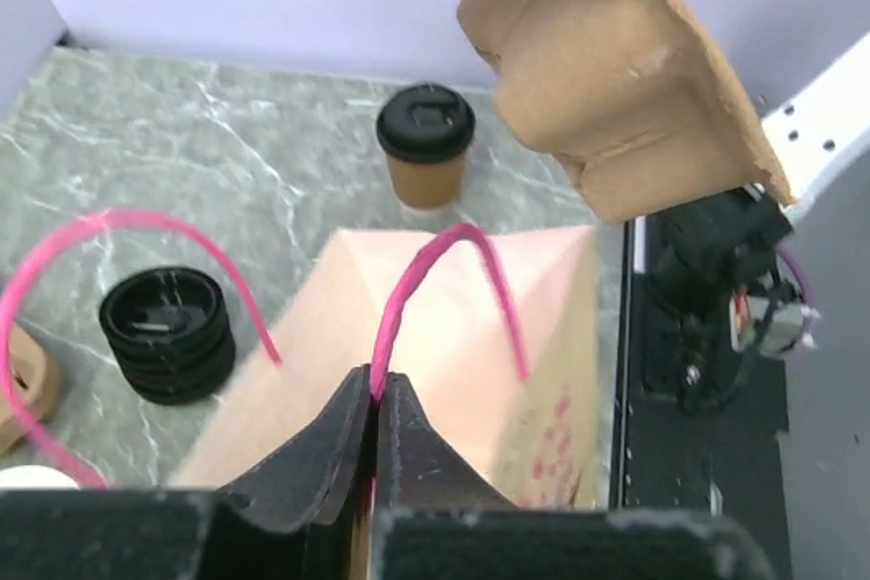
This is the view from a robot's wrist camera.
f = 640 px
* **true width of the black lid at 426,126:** 3.3 in
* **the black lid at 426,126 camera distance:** 21.4 in
